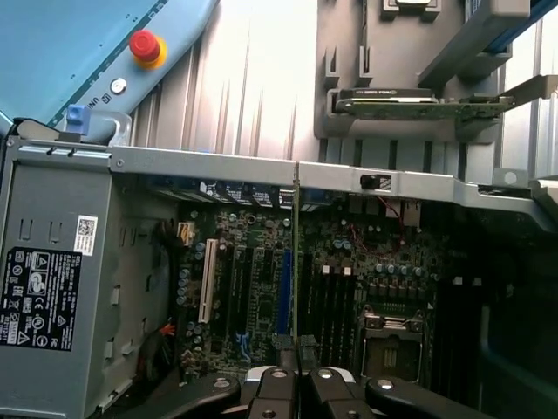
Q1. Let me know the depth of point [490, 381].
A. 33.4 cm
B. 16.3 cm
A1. A

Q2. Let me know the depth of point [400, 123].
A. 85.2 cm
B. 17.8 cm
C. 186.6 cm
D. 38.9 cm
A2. D

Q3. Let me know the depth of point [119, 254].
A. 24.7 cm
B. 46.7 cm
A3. A

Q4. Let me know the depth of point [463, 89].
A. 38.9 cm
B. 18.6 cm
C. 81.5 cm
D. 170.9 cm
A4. A

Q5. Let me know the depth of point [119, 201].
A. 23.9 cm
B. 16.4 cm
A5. A

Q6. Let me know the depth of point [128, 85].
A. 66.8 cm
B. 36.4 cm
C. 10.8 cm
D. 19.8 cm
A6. B

